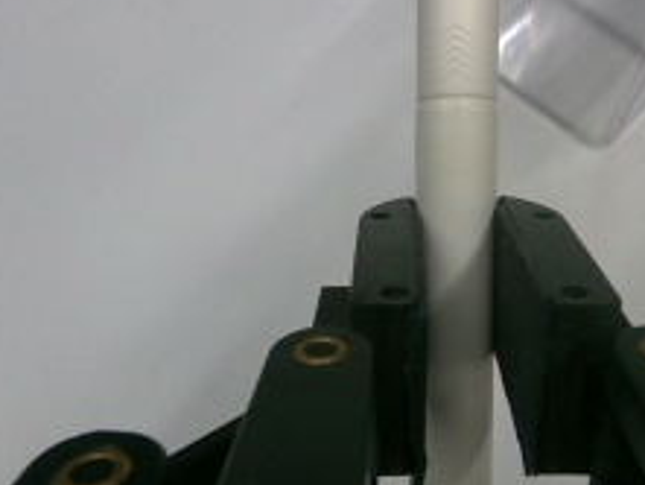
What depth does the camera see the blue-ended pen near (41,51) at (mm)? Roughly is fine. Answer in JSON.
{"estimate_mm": null}
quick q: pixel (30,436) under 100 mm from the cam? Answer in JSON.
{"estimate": false}
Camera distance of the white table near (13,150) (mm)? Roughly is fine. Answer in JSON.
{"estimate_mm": 248}
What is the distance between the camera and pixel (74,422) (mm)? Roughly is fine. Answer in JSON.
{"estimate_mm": 206}
